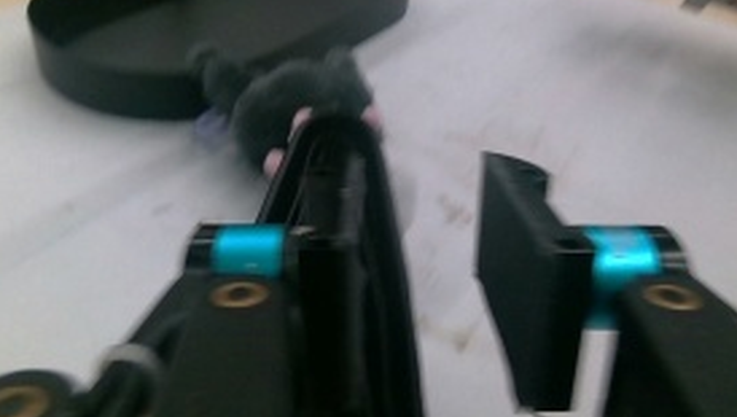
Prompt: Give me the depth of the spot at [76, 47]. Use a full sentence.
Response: The z-distance from the camera to the spot at [76, 47] is 351 millimetres.

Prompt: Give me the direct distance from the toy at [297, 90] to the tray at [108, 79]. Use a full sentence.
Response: distance from the toy at [297, 90] to the tray at [108, 79] is roughly 106 millimetres

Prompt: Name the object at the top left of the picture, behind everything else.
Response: A black, round-edged tray or pan

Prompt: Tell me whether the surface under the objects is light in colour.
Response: Yes, the surface is whitish.

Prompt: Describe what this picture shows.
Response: A black gripper with bright blue parts reaches over a whitish surface toward a dark grey plush toy, with a round black tray-like object behind it.

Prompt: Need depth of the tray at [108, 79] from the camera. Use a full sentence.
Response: The depth of the tray at [108, 79] is 288 millimetres.

